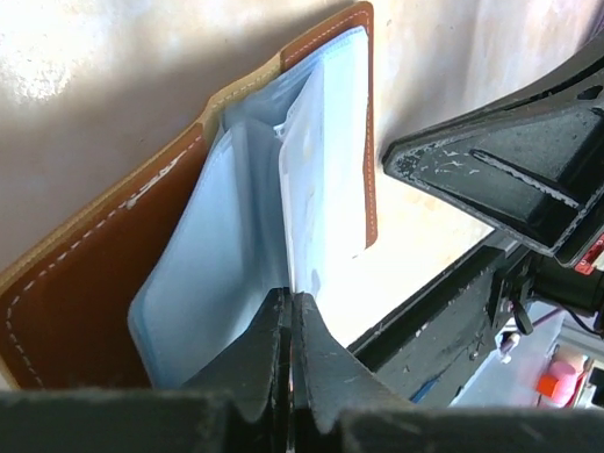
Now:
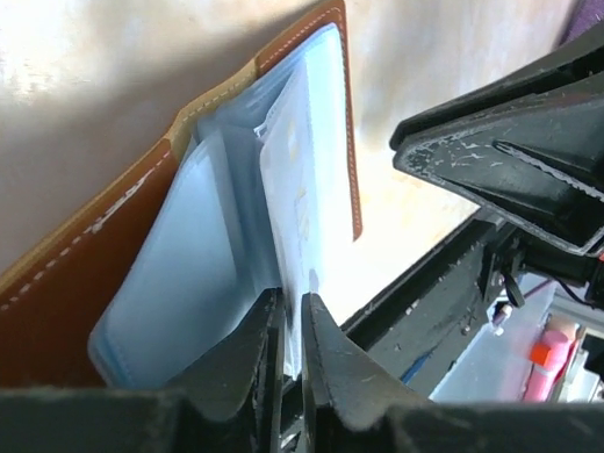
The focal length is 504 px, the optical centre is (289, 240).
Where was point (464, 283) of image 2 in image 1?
[472, 308]
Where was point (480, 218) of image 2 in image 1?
[490, 245]
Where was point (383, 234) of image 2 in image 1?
[396, 248]
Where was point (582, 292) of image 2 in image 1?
[591, 321]
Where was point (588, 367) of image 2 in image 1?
[595, 401]
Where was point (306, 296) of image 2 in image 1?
moved
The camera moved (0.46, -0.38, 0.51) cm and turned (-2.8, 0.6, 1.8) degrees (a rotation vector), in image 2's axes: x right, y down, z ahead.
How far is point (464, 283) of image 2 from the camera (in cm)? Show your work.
Same point in image 1: (472, 308)
Lens distortion: small
Corrected for the turn = (472, 308) rotated by (2.8, -0.6, -1.8) degrees = (467, 277)
Disparity in y = 277 − 283 = -6 px, too small to triangulate
Estimated depth ≈ 39.7 cm
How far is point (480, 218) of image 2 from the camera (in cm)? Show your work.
Same point in image 1: (490, 245)
Lens distortion: small
Corrected for the turn = (490, 245) rotated by (2.8, -0.6, -1.8) degrees = (484, 214)
Disparity in x = 484 − 480 = 4 px, too small to triangulate
Estimated depth ≈ 39.1 cm
